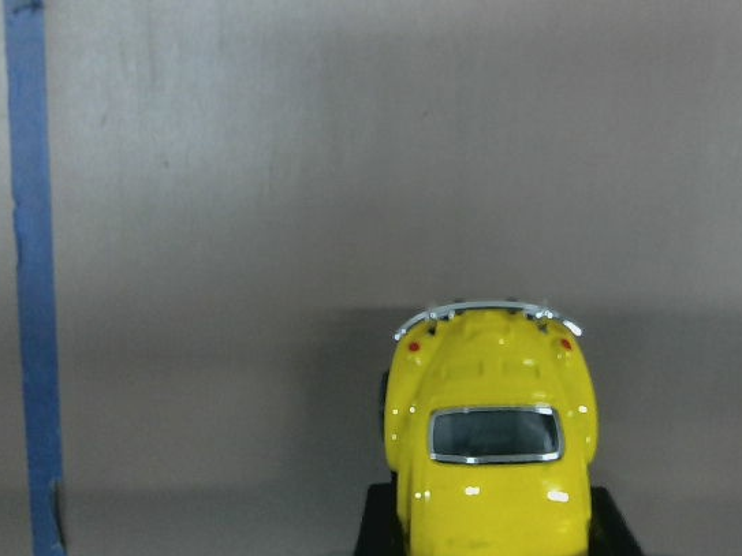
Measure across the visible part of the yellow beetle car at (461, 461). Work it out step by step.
True size ≈ 4.3 cm
Opposite edges: (388, 461), (589, 461)
Apparent size = 589 - 388 = 201 px
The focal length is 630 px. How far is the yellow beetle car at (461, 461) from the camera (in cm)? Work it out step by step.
Distance = focal length · true size / apparent size = 630 · 4.3 / 201 = 13.5 cm
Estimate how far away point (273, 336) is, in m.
0.17
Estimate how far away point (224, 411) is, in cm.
17.8
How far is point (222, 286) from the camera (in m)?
0.17
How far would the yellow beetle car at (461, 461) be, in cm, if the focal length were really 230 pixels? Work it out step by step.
Distance = focal length · true size / apparent size = 230 · 4.3 / 201 = 4.9 cm
